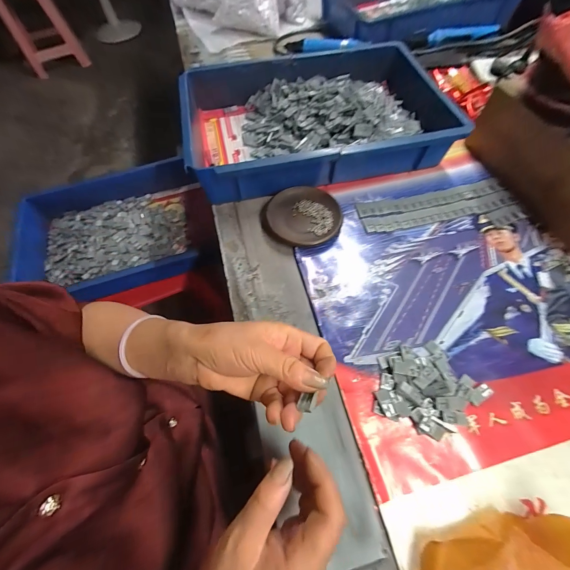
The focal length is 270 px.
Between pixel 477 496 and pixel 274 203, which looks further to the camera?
pixel 274 203

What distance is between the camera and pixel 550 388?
0.310 m

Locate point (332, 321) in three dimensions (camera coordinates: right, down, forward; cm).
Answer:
(6.0, 4.7, 34.6)

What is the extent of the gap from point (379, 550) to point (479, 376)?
205mm

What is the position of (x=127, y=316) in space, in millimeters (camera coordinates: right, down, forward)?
(-185, 37, 319)

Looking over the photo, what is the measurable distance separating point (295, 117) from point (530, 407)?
556mm

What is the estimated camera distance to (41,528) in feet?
0.617

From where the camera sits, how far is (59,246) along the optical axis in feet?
2.008

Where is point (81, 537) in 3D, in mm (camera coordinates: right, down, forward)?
(-159, 197, 212)

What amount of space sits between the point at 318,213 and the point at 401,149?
0.153 metres

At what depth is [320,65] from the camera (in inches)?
20.96

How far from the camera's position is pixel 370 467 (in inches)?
10.81

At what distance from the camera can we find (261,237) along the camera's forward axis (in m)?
0.412

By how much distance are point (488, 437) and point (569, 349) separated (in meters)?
0.158

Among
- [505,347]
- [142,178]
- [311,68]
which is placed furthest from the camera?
[142,178]

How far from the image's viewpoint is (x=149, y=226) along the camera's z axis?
24.60 inches

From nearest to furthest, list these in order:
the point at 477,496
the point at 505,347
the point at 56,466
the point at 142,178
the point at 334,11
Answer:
the point at 56,466, the point at 477,496, the point at 505,347, the point at 142,178, the point at 334,11

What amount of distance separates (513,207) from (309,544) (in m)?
0.517

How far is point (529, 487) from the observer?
10.58 inches

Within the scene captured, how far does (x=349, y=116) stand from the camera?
481 millimetres

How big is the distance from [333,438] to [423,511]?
10.4 cm

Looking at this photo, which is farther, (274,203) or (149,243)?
(149,243)
